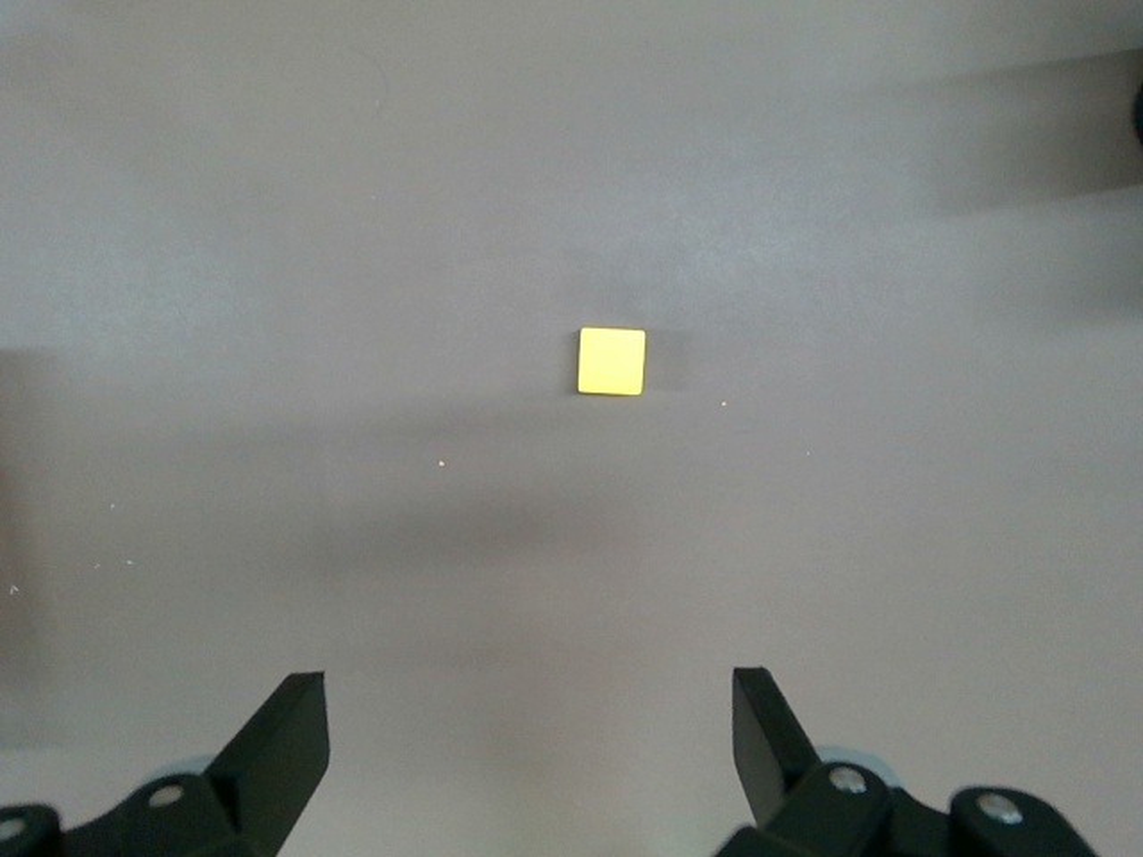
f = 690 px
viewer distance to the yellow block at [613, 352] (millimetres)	537
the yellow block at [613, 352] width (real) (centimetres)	5.0
